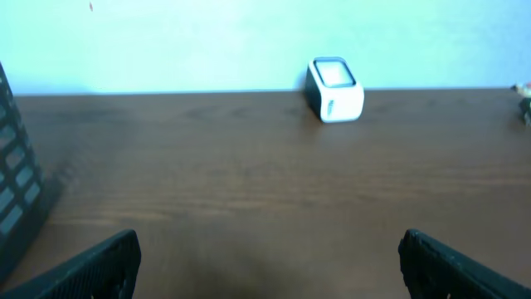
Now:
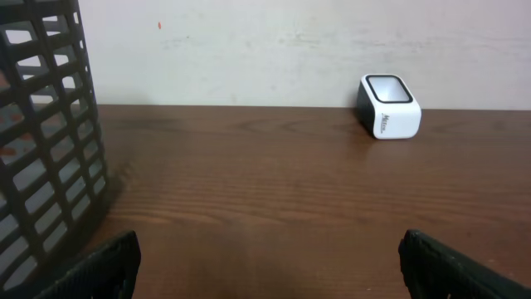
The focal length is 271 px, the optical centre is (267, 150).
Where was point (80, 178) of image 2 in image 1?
[7, 188]
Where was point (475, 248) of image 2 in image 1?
[404, 220]
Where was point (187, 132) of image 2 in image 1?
[133, 124]
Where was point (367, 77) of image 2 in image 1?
[315, 62]
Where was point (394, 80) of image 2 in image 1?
[339, 63]
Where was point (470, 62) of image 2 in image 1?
[407, 45]
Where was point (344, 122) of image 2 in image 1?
[294, 106]
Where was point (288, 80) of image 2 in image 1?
[237, 64]
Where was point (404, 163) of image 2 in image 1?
[348, 144]
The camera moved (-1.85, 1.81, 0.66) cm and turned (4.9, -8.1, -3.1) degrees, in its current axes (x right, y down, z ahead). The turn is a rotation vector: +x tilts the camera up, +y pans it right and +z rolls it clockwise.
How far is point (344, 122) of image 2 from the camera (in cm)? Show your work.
Match in image 1: (294, 106)
Lens distortion: small
With the camera's turn undone = (294, 106) rotated by (-4.9, 8.1, 3.1) degrees = (335, 131)
Shift in x = 335 − 344 = -9 px, too small to triangulate
Depth by eye ≈ 55.8 cm
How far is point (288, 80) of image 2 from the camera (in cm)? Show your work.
Match in image 1: (237, 64)
Lens distortion: small
With the camera's turn undone = (237, 64) rotated by (-4.9, 8.1, 3.1) degrees = (280, 89)
Shift in y = 89 − 80 = 9 px, too small to triangulate
Depth by eye ≈ 59.2 cm
